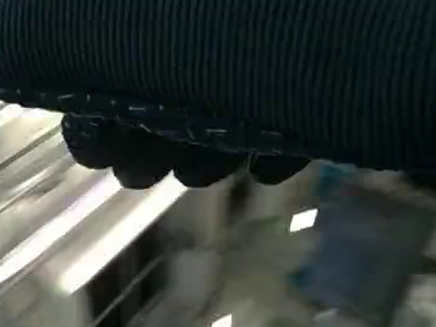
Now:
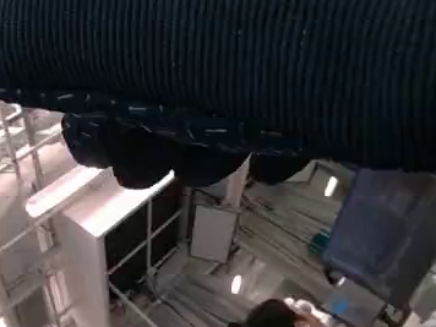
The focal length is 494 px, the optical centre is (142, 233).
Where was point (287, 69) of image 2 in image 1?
on the gripper
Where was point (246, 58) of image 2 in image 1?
on the gripper
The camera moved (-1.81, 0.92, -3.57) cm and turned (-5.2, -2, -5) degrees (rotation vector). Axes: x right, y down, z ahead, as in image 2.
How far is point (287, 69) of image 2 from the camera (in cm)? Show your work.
In image 1: it moves with the camera, so can't triangulate
Estimated depth ≈ 6.5 cm
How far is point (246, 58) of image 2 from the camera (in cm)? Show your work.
In image 1: it moves with the camera, so can't triangulate
Estimated depth ≈ 6.6 cm
